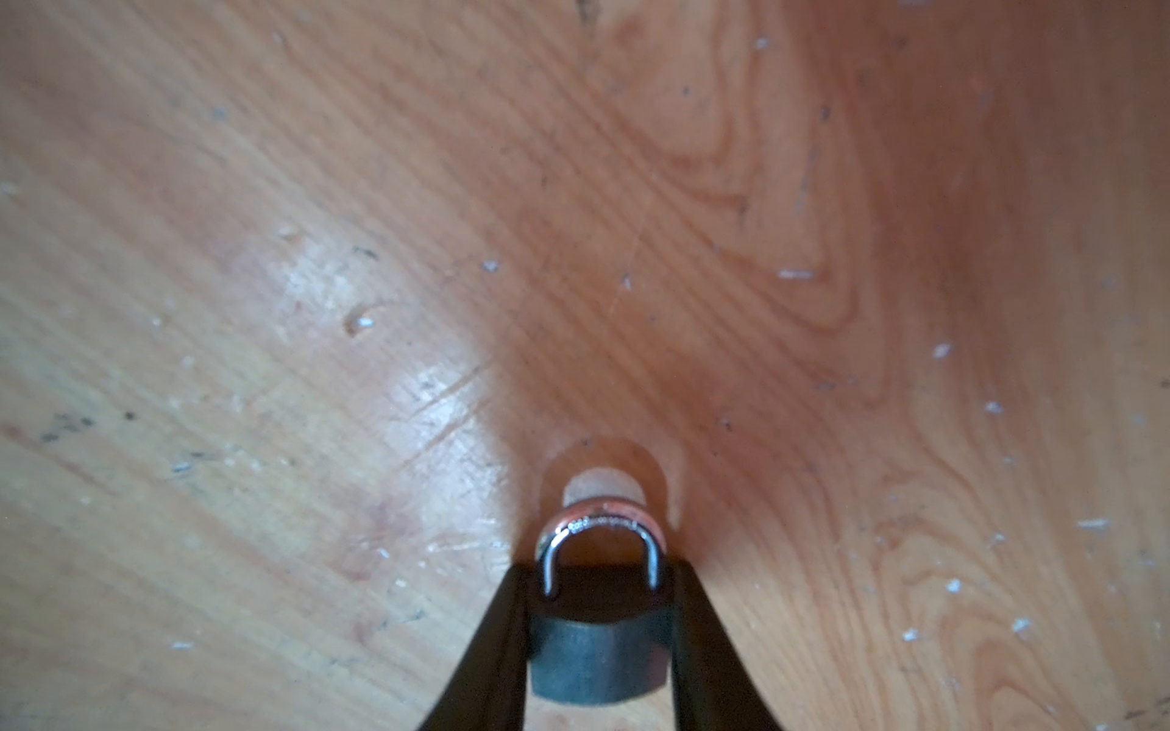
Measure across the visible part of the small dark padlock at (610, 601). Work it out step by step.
True span ≈ 2.7 cm
Endpoints: (529, 601), (671, 601)
Apparent span = 671 - 529 = 142 px
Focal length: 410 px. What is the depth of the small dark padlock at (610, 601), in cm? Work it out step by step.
Distance = focal length · true span / apparent span = 410 · 2.7 / 142 = 7.8 cm
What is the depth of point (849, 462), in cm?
8.6
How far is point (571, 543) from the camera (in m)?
0.090
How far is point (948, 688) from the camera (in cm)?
11.7
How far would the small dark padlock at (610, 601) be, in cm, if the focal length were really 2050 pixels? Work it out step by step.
Distance = focal length · true span / apparent span = 2050 · 2.7 / 142 = 39.0 cm
